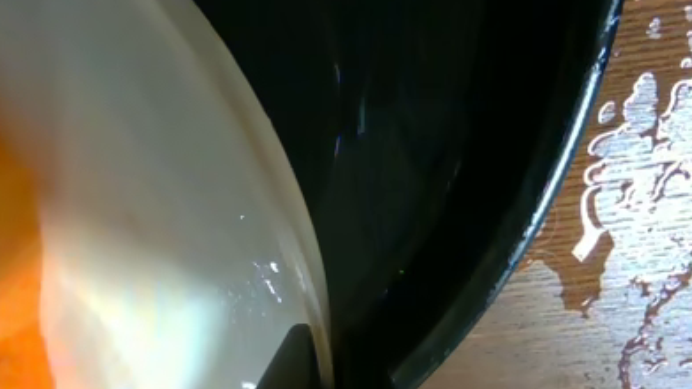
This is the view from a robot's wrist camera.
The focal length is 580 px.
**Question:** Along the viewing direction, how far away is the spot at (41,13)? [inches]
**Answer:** 3.9 inches

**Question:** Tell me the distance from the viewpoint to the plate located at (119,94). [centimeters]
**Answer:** 10.4 centimeters

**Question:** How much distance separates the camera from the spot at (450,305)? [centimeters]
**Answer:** 14.0 centimeters

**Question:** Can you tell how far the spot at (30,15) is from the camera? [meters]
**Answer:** 0.098 meters

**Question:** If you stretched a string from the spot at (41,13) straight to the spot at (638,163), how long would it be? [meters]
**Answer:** 0.134 meters

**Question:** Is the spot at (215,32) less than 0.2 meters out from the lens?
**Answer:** yes

